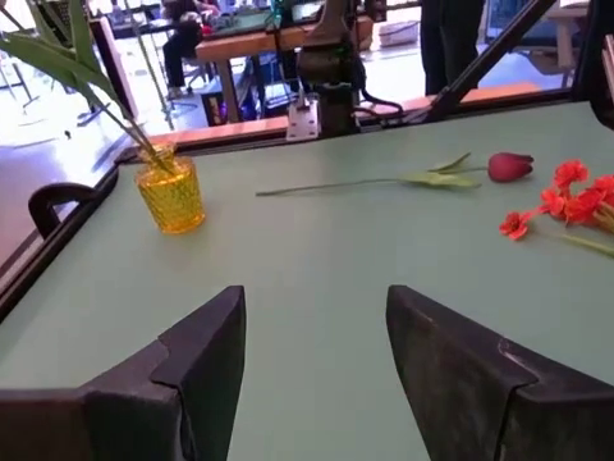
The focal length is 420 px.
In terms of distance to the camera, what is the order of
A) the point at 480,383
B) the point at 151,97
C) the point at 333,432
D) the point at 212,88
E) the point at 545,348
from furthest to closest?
the point at 151,97 → the point at 212,88 → the point at 545,348 → the point at 333,432 → the point at 480,383

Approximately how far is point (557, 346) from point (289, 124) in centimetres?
53.4

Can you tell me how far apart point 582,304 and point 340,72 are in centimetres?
41.9

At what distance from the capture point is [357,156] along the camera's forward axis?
608 millimetres

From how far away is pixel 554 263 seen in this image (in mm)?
377

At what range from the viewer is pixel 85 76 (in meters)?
0.367

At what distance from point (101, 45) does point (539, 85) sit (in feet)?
12.093

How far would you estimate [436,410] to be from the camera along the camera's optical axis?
81 millimetres

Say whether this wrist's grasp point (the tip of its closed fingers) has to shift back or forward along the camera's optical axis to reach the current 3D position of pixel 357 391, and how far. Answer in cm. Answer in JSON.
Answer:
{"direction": "forward", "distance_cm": 18.1}

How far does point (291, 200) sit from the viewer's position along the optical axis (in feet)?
1.732

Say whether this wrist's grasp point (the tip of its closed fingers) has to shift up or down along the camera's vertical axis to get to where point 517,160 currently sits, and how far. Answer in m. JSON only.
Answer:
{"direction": "up", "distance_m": 0.100}

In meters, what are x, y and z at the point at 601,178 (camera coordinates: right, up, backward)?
(0.285, 0.050, -0.420)

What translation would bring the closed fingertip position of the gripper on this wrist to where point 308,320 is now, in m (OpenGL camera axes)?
(-0.001, -0.057, -0.244)

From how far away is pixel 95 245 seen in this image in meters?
0.497

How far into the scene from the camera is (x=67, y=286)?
0.434 metres

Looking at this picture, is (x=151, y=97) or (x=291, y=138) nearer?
(x=291, y=138)

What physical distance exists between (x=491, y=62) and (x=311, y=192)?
329 mm

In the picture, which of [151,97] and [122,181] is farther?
[151,97]

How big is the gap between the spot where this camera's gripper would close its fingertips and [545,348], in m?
0.264

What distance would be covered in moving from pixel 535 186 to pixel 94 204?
0.574 meters

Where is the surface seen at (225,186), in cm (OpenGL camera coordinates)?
(-11.8, 6.3, -58.8)

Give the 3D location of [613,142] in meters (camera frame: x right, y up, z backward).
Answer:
(0.382, 0.110, -0.544)

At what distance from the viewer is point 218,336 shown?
0.247ft

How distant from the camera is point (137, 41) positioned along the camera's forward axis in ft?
12.565

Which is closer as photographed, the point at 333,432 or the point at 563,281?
the point at 333,432

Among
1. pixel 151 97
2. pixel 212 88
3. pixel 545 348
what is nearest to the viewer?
pixel 545 348

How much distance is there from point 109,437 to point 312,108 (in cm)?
77.1
